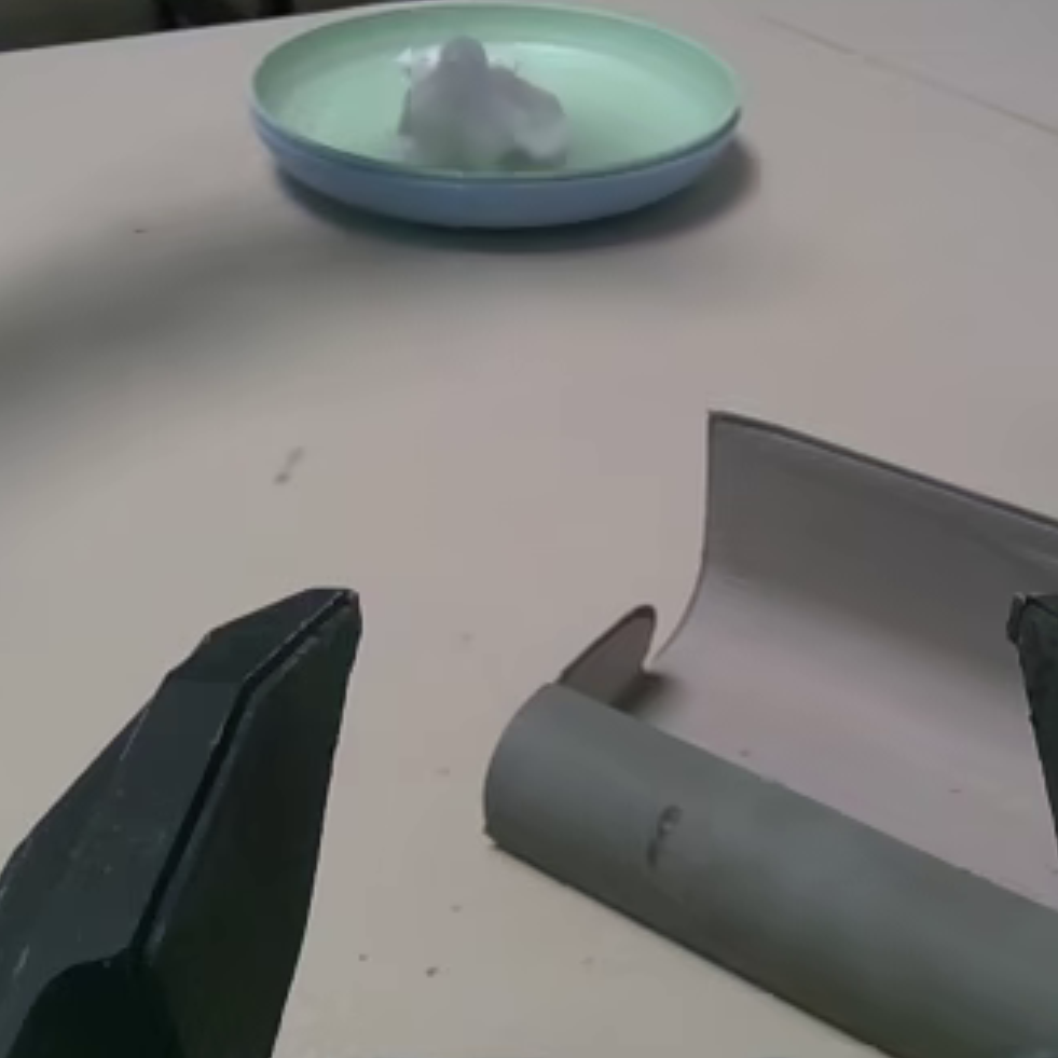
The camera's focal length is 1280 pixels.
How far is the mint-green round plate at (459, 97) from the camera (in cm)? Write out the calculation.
Actual size ≈ 18.4 cm
Edge pixels: (253, 97), (739, 97)
Size in pixels = 739 − 253 = 486 px
Depth = focal length × actual size ÷ size in pixels = 1280 × 18.4 ÷ 486 = 48.5 cm
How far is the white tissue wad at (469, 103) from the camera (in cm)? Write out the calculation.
Actual size ≈ 5.5 cm
Edge pixels: (406, 103), (558, 103)
Size in pixels = 558 − 406 = 152 px
Depth = focal length × actual size ÷ size in pixels = 1280 × 5.5 ÷ 152 = 46.3 cm
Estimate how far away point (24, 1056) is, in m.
0.071
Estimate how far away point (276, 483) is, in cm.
31.6
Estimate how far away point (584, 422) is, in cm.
34.6
